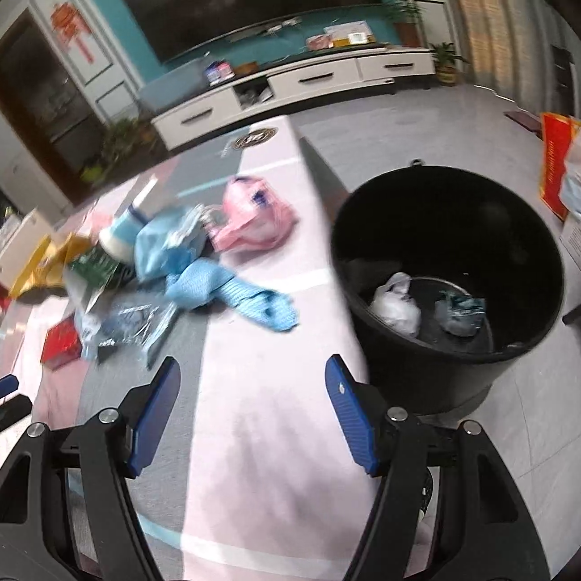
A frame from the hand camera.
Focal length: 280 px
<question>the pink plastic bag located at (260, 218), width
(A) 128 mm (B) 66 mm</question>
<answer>(B)</answer>
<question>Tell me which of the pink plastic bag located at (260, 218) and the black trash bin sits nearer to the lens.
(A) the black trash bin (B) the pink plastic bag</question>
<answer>(B)</answer>
